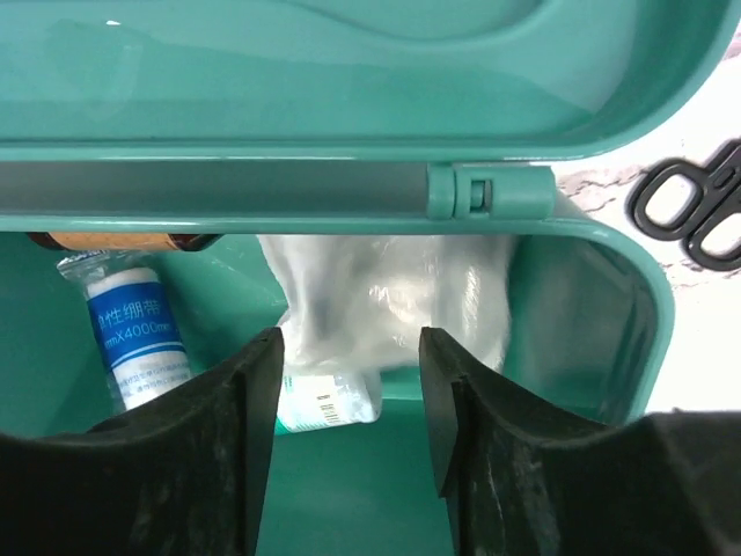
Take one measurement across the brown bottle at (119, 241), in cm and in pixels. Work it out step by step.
Real size ≈ 6.7 cm
Opposite edges: (35, 241), (213, 241)
Size in the image = 213 - 35 = 178 px
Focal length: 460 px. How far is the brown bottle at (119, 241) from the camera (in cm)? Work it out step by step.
Depth = focal length × real size / size in the image = 460 × 6.7 / 178 = 17.3 cm
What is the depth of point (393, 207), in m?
0.078
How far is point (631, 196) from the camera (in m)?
0.194
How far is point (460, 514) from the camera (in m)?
0.094
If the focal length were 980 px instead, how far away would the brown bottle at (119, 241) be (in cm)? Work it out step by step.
Depth = focal length × real size / size in the image = 980 × 6.7 / 178 = 36.9 cm
